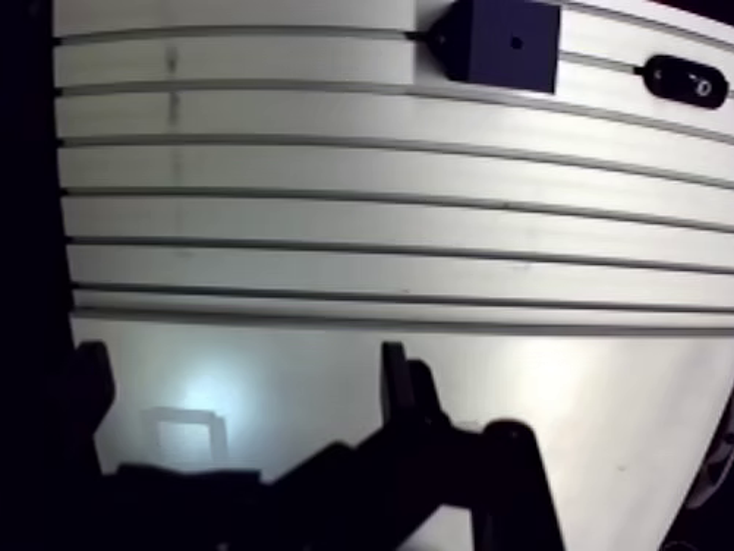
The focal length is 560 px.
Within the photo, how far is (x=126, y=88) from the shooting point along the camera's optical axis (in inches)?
18.43

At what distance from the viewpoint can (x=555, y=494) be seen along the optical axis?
0.654m

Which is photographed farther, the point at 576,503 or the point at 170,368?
the point at 576,503

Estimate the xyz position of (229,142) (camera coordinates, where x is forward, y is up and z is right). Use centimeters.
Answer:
(49.2, 12.1, -12.5)

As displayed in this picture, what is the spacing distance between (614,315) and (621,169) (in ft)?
0.529

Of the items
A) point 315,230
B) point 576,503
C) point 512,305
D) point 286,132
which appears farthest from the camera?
point 576,503

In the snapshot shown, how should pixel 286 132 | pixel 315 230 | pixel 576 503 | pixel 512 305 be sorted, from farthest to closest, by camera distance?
pixel 576 503 > pixel 512 305 > pixel 315 230 > pixel 286 132

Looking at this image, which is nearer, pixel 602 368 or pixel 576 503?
pixel 602 368

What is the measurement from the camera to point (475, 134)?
0.499 m

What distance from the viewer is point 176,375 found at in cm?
55.9

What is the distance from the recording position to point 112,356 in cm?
54.8

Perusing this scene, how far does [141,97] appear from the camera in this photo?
0.468m

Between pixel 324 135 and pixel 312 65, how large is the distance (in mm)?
65

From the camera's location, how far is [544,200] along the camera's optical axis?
524mm

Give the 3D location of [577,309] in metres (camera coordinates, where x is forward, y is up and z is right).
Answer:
(0.571, -0.036, 0.226)

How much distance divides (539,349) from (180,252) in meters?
0.381

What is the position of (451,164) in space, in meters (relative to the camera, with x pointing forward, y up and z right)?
(0.508, 0.102, 0.078)

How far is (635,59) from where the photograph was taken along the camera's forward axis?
0.476m

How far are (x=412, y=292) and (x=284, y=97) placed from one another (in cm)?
22.2

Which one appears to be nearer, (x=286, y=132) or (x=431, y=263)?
(x=286, y=132)

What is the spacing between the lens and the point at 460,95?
1.607ft

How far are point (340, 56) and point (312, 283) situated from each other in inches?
8.52

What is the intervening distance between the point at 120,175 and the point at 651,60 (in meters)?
0.528
